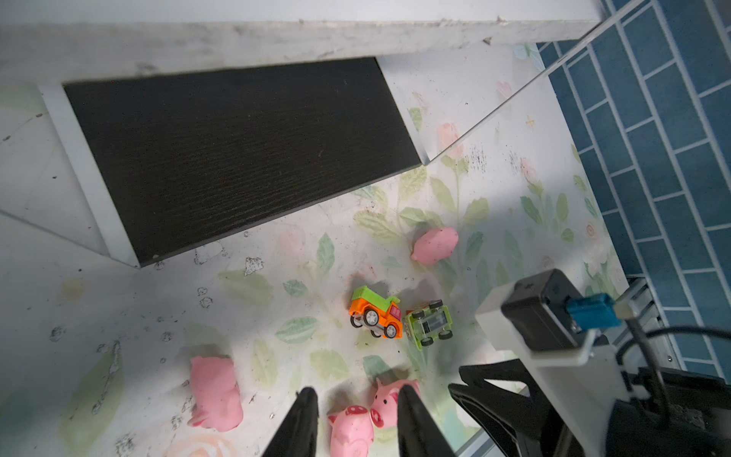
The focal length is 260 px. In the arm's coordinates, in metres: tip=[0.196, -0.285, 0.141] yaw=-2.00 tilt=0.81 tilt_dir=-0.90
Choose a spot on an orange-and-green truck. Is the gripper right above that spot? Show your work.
Orange-and-green truck: pixel (374, 311)
Where the gripper would land: (288, 346)
Offset right in the image ≈ 0.062 m
Offset up in the image ≈ 0.025 m
Image right, in the arm's axes = (cos(yaw), sin(yaw)) = (cos(-2.00), sin(-2.00)) = (-0.416, -0.909)
Image up, in the arm's axes = (-sin(yaw), cos(yaw)) = (0.909, -0.416)
Move = offset right × image right + offset up × image up = 0.062 × (-0.416, -0.909) + 0.025 × (0.909, -0.416) = (-0.003, -0.067) m
Target = tip + move = (0.196, -0.285) + (-0.003, -0.067) = (0.193, -0.352) m
Length of the move = √((-0.003)² + (-0.067)²) = 0.067 m
Lined up (within 0.02 m)? 0.067 ≥ 0.02, so no
